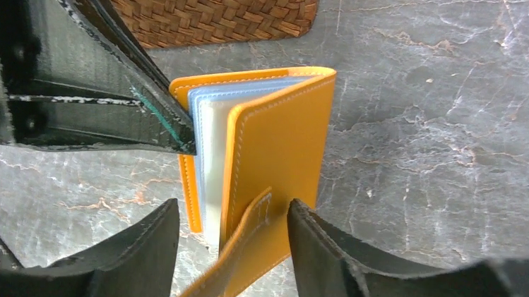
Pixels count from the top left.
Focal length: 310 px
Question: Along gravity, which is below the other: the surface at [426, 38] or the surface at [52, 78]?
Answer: The surface at [426, 38].

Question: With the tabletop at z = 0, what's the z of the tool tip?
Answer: 6.6 cm.

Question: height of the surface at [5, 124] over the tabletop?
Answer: 13.6 cm.

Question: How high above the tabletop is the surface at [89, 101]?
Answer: 11.7 cm.

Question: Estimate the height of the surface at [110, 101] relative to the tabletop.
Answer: 11.1 cm.

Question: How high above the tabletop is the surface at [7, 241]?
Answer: 0.0 cm.

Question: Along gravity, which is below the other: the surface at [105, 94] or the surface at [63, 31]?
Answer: The surface at [105, 94].

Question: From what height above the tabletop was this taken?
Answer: 20.1 cm.

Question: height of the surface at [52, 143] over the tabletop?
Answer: 11.9 cm.

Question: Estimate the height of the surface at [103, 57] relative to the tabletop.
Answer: 12.2 cm.

